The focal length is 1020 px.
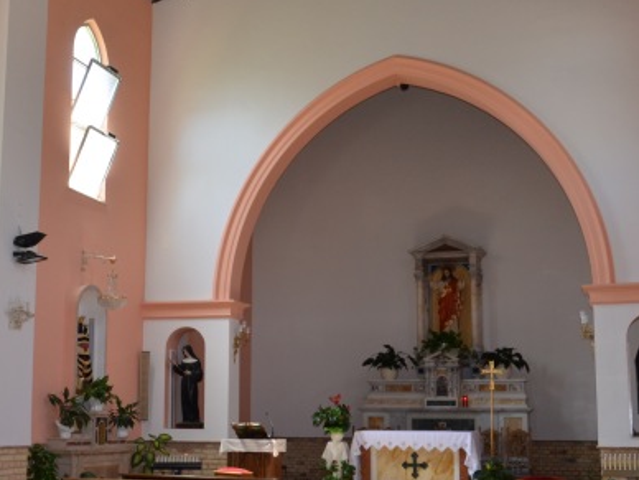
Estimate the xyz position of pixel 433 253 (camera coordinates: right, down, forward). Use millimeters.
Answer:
(1980, 236, 18095)

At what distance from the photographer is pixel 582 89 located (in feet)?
44.7

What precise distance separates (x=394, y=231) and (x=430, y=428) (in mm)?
3787

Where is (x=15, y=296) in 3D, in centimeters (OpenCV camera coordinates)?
(-328, 60, 1080)

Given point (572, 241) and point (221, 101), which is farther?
point (572, 241)

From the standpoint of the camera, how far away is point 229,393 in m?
14.3

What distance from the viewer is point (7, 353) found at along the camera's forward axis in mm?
10599

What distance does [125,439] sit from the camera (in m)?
13.5

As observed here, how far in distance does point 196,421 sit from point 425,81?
5.68 metres

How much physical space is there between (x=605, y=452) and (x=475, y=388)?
13.7ft

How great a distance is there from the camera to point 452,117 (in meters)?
18.5

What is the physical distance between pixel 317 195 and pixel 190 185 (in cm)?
459

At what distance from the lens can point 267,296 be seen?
18.8 m

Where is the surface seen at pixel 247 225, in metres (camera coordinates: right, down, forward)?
(-1.03, -0.21, 14.62)

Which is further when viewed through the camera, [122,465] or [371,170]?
[371,170]

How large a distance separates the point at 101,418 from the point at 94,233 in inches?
96.5

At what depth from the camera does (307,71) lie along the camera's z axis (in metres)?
14.6

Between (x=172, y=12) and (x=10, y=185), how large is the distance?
5331mm

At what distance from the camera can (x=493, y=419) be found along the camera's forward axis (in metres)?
15.7

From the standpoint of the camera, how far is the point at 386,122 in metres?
18.7

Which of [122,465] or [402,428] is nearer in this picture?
[122,465]
